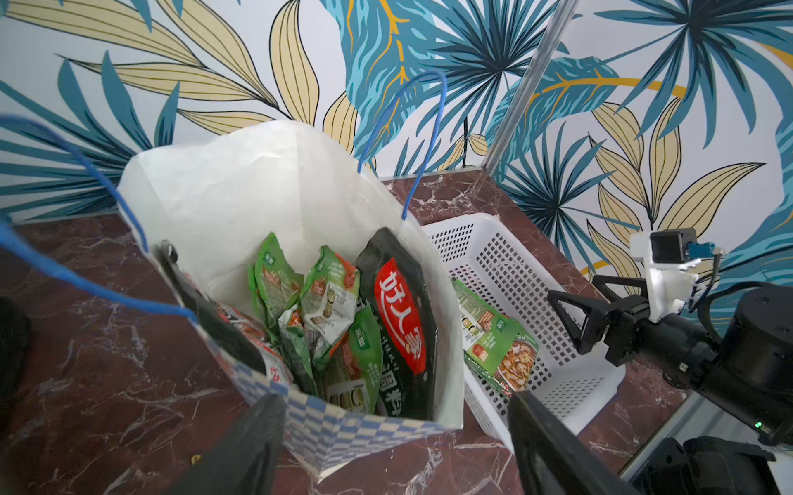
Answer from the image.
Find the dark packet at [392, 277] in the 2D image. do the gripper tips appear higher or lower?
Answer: lower
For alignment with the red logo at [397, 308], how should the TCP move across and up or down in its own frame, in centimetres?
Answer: 0.2 centimetres to the right, then 8.5 centimetres down
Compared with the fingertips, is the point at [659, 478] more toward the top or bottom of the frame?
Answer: bottom
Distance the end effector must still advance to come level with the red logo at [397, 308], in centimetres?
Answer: about 15.3 centimetres
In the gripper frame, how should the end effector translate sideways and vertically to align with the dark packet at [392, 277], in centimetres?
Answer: 0.3 centimetres to the left, then 6.0 centimetres down
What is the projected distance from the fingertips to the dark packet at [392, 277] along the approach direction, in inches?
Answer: about 6.6 inches
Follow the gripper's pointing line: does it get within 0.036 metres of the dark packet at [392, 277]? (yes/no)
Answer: no
